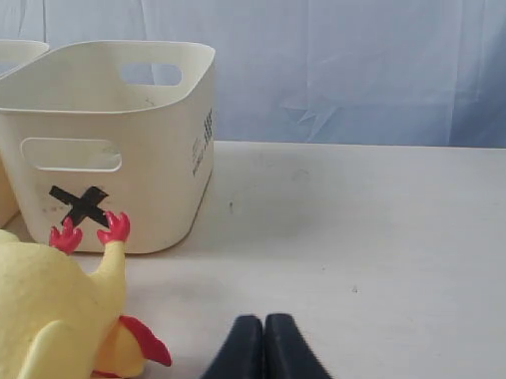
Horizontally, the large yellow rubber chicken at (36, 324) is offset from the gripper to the left.
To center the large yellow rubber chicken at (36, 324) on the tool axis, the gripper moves 4.1in to the left and 2.1in down.
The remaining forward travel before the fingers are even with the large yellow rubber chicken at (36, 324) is 3.9in.
